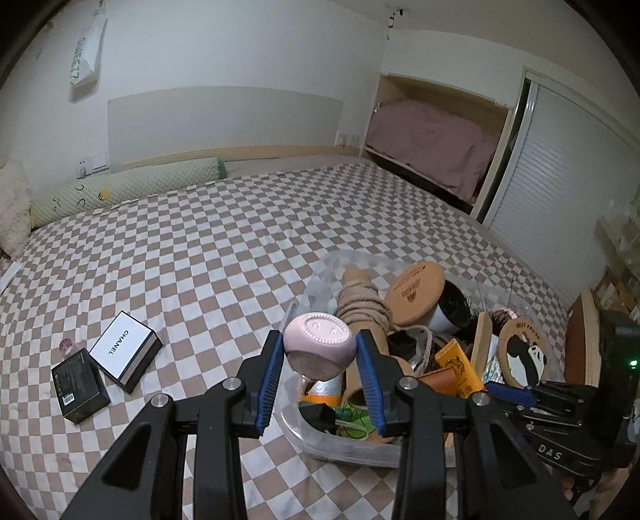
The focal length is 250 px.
**the depth at the pink jar located at (320,344) in cm? No need to be exact. Answer in JSON.**
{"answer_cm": 10}

**the depth at the bedspread located at (240,224) in cm? No need to be exact. Answer in JSON.**
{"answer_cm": 69}

**the depth at pixel (245,70) in cm? No need to be exact. Answer in JSON.**
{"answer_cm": 75}

**the depth at pixel (435,319) in cm? No need to be exact. Answer in JSON.**
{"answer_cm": 26}

**the depth at pixel (257,231) in cm? No need to be exact. Answer in JSON.**
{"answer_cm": 68}

**the depth at pixel (342,158) in cm? No need to be exact. Answer in JSON.**
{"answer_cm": 127}

